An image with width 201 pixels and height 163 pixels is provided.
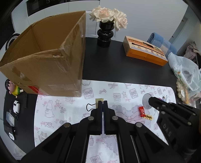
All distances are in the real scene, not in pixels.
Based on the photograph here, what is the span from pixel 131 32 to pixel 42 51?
135.2 cm

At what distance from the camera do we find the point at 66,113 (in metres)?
0.243

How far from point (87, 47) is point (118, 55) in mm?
185

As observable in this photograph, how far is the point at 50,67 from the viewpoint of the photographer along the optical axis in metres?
0.110

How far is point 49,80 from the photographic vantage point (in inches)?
5.91

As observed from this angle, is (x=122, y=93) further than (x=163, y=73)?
No

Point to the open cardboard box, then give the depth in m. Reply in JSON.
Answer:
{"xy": [50, 56], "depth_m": 0.089}

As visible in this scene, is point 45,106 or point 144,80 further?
point 144,80

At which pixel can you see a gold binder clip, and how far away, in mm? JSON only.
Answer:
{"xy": [99, 101], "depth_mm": 120}

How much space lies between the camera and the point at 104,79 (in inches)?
12.88

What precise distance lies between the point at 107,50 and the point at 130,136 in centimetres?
43.0

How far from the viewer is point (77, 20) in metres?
0.233

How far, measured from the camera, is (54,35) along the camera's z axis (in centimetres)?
27.1

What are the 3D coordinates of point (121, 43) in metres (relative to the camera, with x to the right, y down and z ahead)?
(0.130, -0.271, 0.472)

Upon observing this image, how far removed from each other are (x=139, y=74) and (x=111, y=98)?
0.205m

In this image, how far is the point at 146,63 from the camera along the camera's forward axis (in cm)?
42.4

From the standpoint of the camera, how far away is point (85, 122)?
7.1cm

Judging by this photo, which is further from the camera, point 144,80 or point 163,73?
point 163,73

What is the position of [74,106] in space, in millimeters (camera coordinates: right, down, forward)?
(-103, 86, 261)
